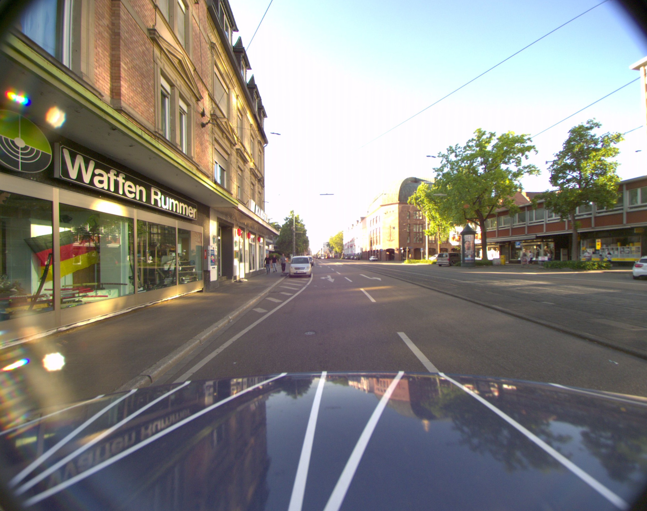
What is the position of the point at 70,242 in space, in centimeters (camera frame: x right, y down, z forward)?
(-570, -35, 509)

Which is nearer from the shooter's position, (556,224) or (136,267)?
(136,267)

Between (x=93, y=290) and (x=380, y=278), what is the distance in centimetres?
1409

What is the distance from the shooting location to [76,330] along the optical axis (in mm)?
4354

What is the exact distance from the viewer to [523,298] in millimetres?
7661

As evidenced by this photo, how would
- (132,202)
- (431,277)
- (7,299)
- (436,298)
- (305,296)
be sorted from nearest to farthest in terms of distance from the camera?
(7,299) < (132,202) < (436,298) < (305,296) < (431,277)

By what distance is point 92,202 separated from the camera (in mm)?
4718

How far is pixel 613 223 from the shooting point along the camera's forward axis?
21572 millimetres

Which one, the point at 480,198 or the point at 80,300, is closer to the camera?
the point at 80,300

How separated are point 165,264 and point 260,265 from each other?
11683 mm

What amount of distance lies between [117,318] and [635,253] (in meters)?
38.0

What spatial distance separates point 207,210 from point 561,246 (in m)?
41.7

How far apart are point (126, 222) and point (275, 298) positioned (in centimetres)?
521

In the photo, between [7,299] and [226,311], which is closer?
[7,299]

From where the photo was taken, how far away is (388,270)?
21758 millimetres

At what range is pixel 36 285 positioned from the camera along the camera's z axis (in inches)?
176

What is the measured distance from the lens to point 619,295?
8191 mm

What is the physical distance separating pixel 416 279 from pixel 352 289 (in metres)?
5.04

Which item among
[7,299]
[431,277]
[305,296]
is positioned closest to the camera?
[7,299]

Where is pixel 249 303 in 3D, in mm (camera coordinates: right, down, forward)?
(-2648, 1603, 8020)

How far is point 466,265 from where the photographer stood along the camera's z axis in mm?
27842

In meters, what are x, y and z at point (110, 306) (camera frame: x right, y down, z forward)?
(-4.77, 1.07, 5.05)

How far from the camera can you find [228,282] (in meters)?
12.3
